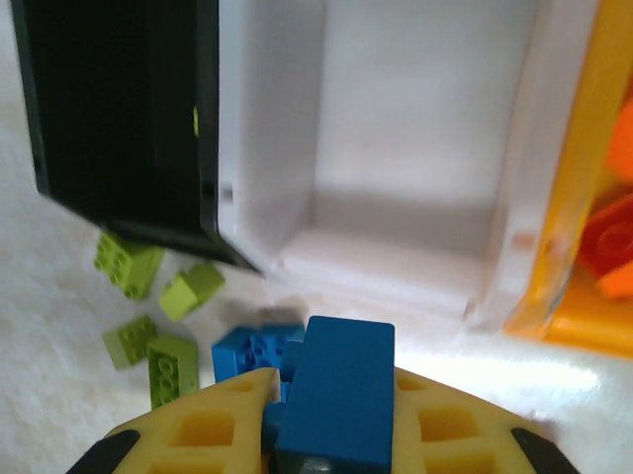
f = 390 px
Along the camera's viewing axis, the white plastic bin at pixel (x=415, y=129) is 200 mm out.
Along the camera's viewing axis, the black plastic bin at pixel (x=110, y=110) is 242 mm out.
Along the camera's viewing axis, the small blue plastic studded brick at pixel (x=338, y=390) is 69 mm out.
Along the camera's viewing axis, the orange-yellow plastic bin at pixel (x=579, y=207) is 115 mm out.
